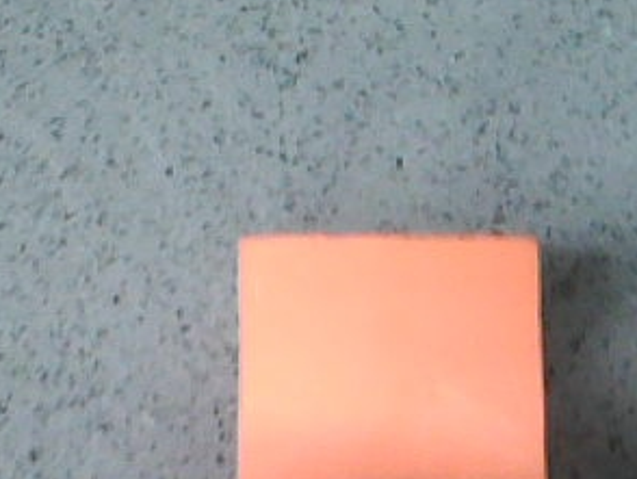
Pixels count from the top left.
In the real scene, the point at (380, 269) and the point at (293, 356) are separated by 2.5 cm, point to point.
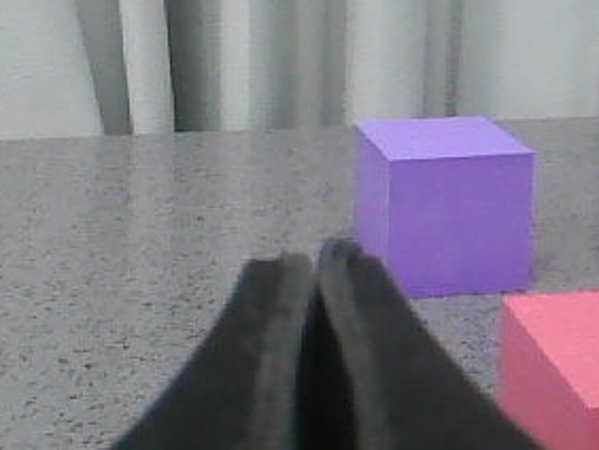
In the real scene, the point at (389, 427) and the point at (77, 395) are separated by 29.7 cm, point to point.
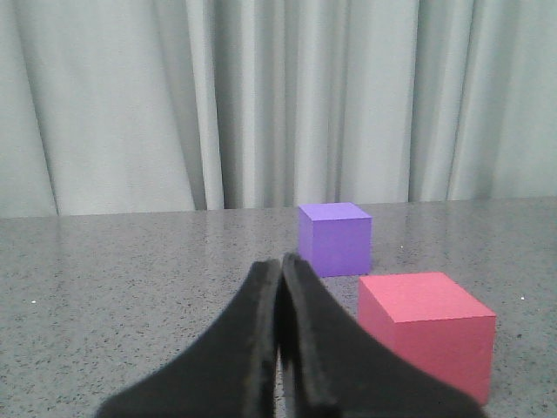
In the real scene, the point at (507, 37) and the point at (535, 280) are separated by 44.8 cm, point to point.
